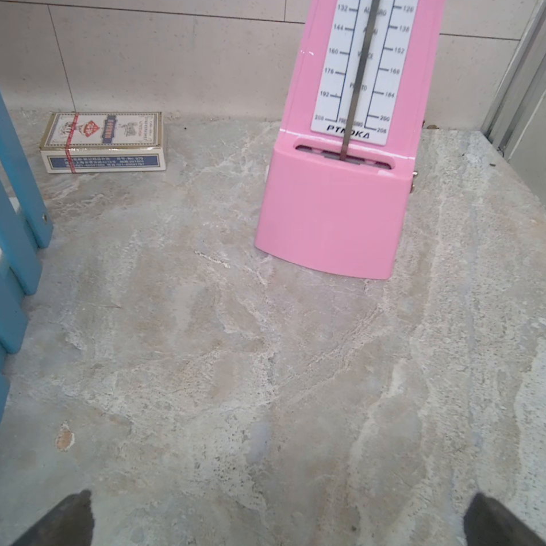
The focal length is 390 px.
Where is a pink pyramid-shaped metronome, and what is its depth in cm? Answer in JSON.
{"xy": [332, 213], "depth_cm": 22.5}
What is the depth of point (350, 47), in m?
0.191
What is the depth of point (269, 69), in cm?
38.4
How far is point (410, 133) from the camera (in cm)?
20.7
